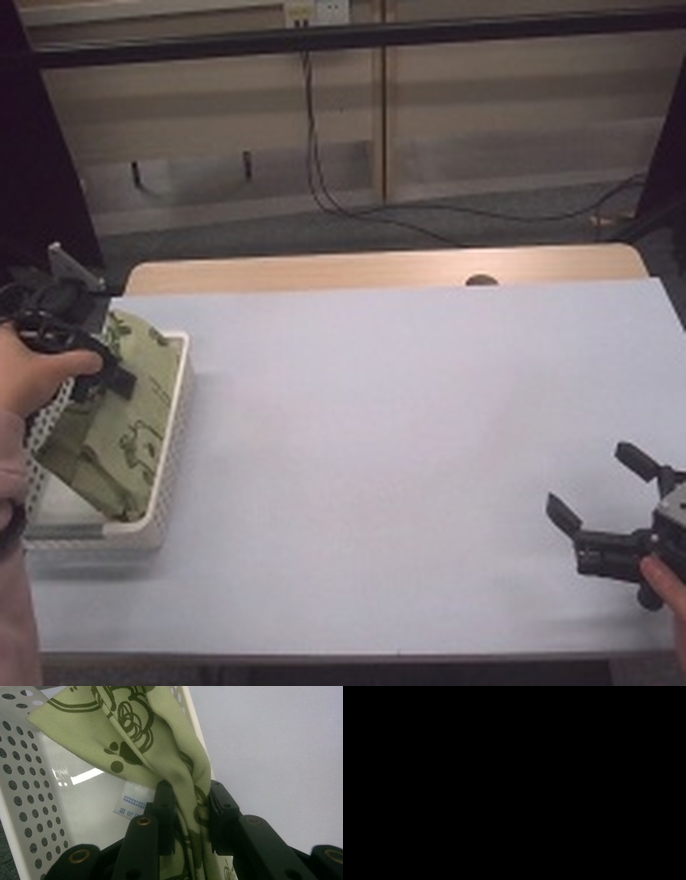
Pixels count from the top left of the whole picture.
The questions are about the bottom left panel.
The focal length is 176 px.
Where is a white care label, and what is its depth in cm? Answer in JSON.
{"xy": [133, 805], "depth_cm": 12.4}
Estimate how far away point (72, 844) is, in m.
0.206
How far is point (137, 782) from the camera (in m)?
0.121
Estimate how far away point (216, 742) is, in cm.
24.2
